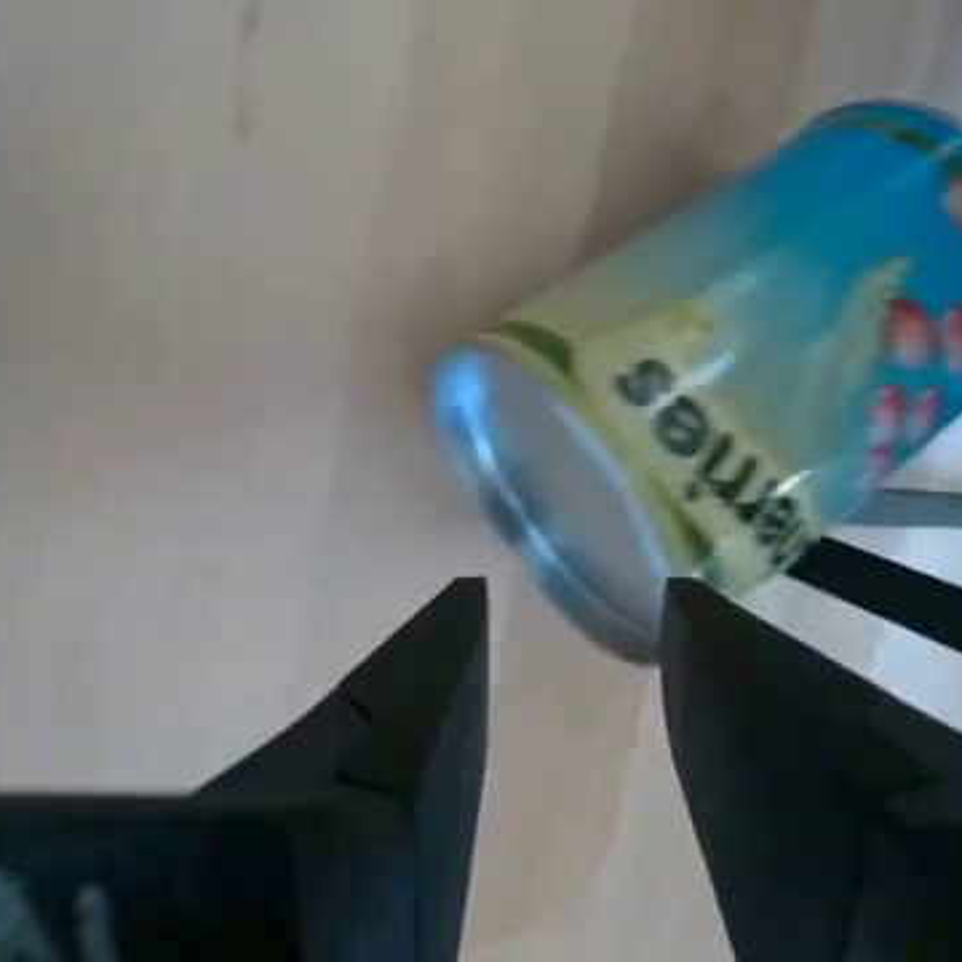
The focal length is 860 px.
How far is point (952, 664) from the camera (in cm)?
29.6
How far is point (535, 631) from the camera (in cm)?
20.1
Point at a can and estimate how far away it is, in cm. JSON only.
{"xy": [688, 404], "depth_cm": 11.9}
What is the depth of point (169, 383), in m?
0.147
